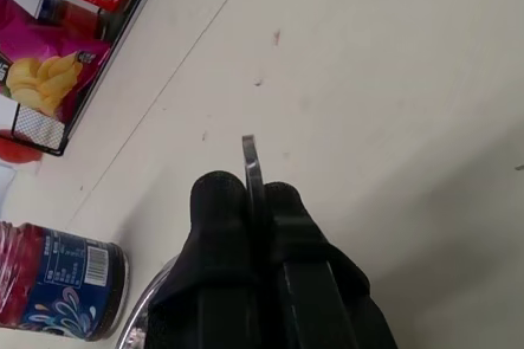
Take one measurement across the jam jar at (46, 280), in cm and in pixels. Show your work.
True size: about 5.6 cm
Endpoints: (36, 330), (58, 231)
Size in pixels = sqrt((58 - 36)^2 + (330 - 231)^2) = 101 px
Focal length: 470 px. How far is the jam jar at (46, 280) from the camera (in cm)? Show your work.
Distance = focal length * true size / size in pixels = 470 * 5.6 / 101 = 26.1 cm
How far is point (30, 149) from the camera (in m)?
0.707
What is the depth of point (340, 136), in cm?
15.3
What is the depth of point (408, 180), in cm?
12.4
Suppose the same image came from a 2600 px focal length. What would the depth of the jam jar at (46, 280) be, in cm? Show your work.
Distance = focal length * true size / size in pixels = 2600 * 5.6 / 101 = 144.2 cm
